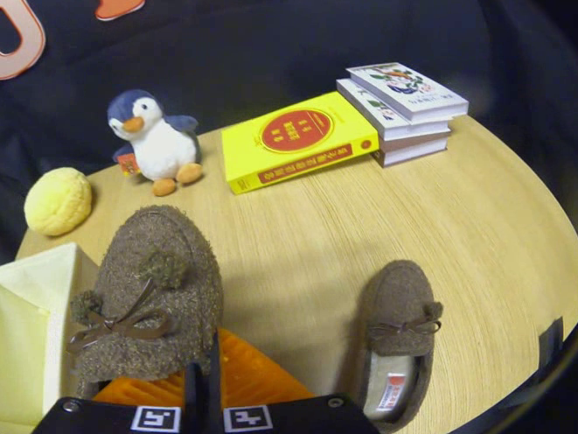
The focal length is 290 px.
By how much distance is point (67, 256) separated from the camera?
0.229 meters

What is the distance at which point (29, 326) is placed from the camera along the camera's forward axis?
269 millimetres

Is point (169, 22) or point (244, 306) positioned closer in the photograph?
point (244, 306)

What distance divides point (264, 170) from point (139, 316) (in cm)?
38.5

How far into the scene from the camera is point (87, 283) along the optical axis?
8.95 inches

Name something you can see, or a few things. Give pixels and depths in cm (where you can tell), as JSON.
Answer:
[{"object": "yellow round bun-like toy", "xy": [59, 201], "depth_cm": 44.9}, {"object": "fuzzy brown slipper shoe", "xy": [151, 282]}, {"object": "plush penguin", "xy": [155, 142], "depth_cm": 47.1}, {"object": "wooden table", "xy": [336, 229], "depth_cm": 41.7}, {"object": "pale yellow storage box", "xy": [11, 342], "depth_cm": 22.0}, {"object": "yellow book", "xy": [295, 140], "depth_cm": 48.7}]

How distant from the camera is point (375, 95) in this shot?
0.534 meters

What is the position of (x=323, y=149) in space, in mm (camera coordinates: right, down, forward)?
(60, -124, 455)

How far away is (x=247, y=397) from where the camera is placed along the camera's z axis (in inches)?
3.11

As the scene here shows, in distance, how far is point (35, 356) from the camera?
25.3 centimetres

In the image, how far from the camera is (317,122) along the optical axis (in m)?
0.504

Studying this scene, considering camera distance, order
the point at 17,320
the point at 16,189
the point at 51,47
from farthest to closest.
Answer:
1. the point at 16,189
2. the point at 51,47
3. the point at 17,320

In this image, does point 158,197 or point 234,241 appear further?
point 158,197

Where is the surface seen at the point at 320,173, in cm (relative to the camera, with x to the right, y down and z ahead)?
(5.7, -8.5, 49.7)

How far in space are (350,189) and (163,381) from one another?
42.4 centimetres

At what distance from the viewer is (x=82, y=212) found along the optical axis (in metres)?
0.501

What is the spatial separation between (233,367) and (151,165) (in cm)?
49.1

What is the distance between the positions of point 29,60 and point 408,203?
3.147 feet
